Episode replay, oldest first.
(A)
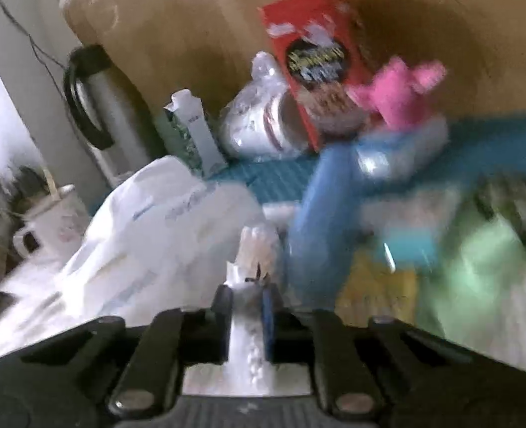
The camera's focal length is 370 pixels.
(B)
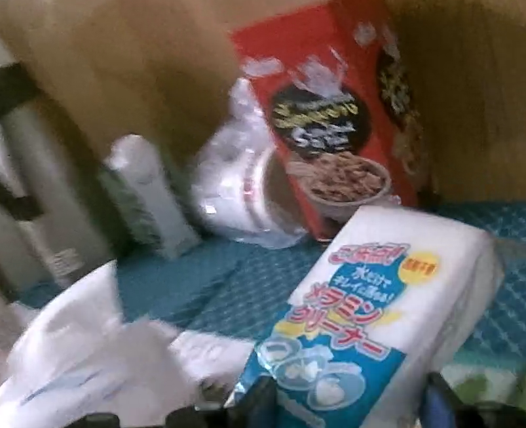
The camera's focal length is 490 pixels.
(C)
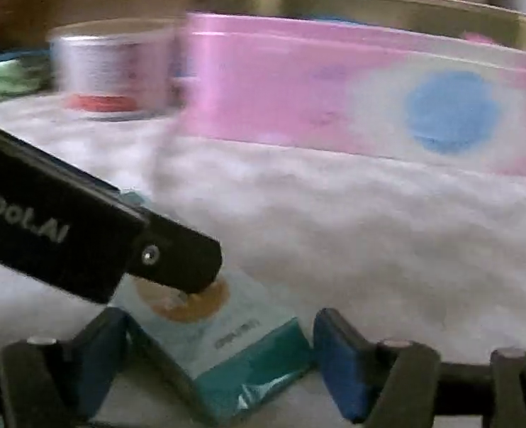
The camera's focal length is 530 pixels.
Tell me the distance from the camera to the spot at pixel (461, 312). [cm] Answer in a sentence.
It's about 17.8 cm away.
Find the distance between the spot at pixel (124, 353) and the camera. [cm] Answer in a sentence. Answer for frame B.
Its depth is about 24.4 cm.
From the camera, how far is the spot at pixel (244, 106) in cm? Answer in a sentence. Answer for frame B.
The depth is 45.5 cm.
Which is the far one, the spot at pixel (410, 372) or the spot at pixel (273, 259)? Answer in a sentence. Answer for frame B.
The spot at pixel (273, 259) is the more distant one.
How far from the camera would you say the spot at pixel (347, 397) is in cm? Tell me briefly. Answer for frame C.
10.4 cm, roughly.
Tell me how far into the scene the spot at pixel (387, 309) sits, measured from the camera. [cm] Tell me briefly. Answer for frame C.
Around 17.8 cm.
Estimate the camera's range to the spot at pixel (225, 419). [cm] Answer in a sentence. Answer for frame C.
That's 12.8 cm.
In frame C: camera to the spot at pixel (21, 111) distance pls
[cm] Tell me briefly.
Approximately 32.6 cm.
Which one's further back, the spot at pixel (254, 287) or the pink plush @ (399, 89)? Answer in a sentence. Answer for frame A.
The pink plush @ (399, 89) is further.
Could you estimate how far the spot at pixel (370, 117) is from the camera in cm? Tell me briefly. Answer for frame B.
Maybe 31.1 cm.
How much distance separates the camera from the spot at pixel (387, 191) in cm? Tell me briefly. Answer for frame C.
Estimated at 24.8 cm.
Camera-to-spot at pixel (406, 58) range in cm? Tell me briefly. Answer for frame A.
Close to 41.3 cm.
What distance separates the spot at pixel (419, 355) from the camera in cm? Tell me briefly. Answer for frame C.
Depth: 9.1 cm.
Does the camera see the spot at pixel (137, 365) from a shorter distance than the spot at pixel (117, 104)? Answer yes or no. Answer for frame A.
yes
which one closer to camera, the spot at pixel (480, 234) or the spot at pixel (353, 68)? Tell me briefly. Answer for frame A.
The spot at pixel (480, 234), by the look of it.
